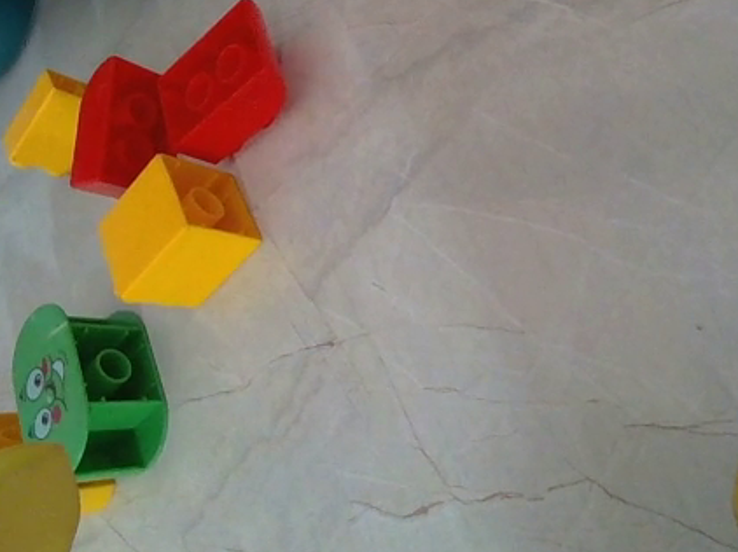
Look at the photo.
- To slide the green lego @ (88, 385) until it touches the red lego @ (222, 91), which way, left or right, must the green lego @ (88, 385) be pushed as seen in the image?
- Right.
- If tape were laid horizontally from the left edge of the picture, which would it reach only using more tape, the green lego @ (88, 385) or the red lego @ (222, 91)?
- The red lego.
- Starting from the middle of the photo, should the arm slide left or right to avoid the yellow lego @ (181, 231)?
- Right.
